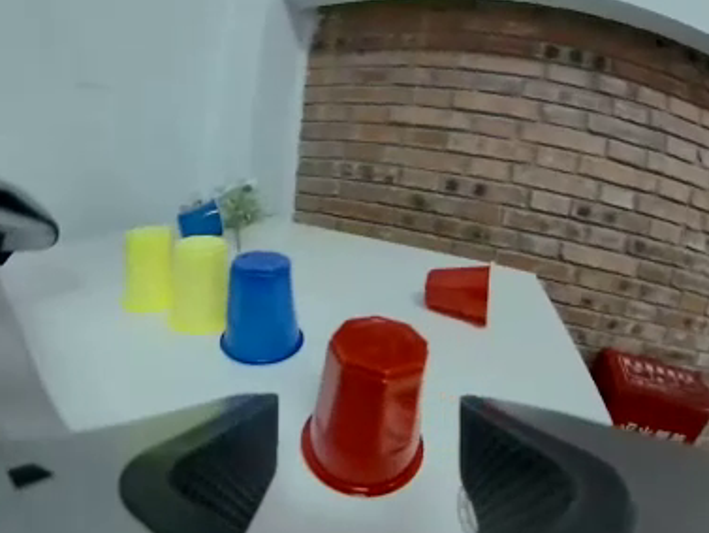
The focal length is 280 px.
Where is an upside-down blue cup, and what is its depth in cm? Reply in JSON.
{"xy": [260, 306], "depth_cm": 20.4}
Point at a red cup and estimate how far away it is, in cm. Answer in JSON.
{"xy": [367, 405], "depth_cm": 10.9}
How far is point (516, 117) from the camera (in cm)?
65.7
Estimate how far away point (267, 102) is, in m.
0.742
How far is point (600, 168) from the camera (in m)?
0.604
